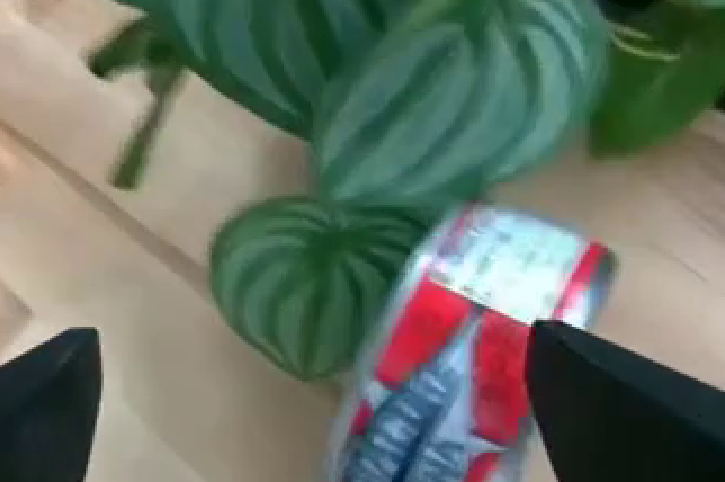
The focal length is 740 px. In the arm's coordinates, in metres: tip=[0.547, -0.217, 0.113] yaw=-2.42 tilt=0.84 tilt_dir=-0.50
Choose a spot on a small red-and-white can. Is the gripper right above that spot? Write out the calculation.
Small red-and-white can: pixel (460, 393)
Going straight down, the gripper lands at: (381, 411)
Gap right in the picture: about 0.015 m
Gap up in the picture: about 0.002 m
Picture right, in the arm's axes = (cos(yaw), sin(yaw)) = (cos(-2.42), sin(-2.42)) = (-0.751, -0.661)
Picture up, in the arm's axes = (-sin(yaw), cos(yaw)) = (0.661, -0.751)
Move = gap right * picture right + gap up * picture up = 0.015 * (-0.751, -0.661) + 0.002 * (0.661, -0.751) = (-0.010, -0.011) m
Target = tip + move = (0.547, -0.217) + (-0.010, -0.011) = (0.537, -0.228) m
Distance to move = sqrt((-0.010)^2 + (-0.011)^2) = 0.015 m
Lined up (within 0.02 m)? 0.015 < 0.02, so yes
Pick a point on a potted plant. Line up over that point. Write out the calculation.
Potted plant: pixel (449, 43)
Going straight down, the gripper lands at: (381, 411)
Gap right in the picture: about 0.021 m
Gap up in the picture: about 0.074 m
Picture right, in the arm's axes = (cos(yaw), sin(yaw)) = (cos(-2.42), sin(-2.42)) = (-0.751, -0.661)
Picture up, in the arm's axes = (-sin(yaw), cos(yaw)) = (0.661, -0.751)
Move = gap right * picture right + gap up * picture up = 0.021 * (-0.751, -0.661) + 0.074 * (0.661, -0.751) = (0.033, -0.069) m
Target = tip + move = (0.547, -0.217) + (0.033, -0.069) = (0.580, -0.286) m
Distance to move = sqrt(0.033^2 + (-0.069)^2) = 0.076 m
Already lined up (within 0.02 m)? 0.076 >= 0.02, so no
